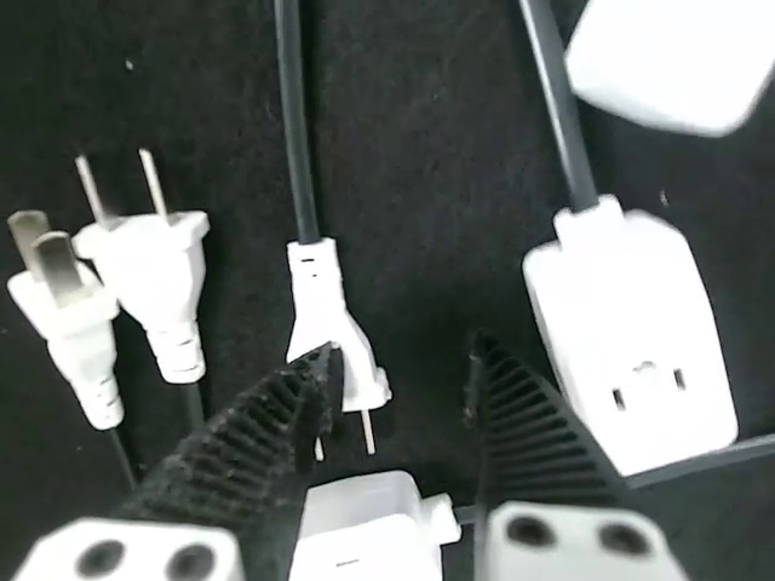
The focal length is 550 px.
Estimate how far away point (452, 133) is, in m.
0.105
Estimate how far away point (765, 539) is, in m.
0.142
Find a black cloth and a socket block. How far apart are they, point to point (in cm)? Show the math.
Black cloth: at (412, 182), depth ≈ 10.9 cm
Socket block: at (636, 339), depth ≈ 10.2 cm
Gap in the image plane ≈ 5.1 cm
Depth gap = 10.9 − 10.2 = 0.7 cm
Straight-line distance = √(gap in the image plane² + depth gap²) = √(5.1² + 0.7²) = 5.1 cm
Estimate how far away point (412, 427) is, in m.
0.133
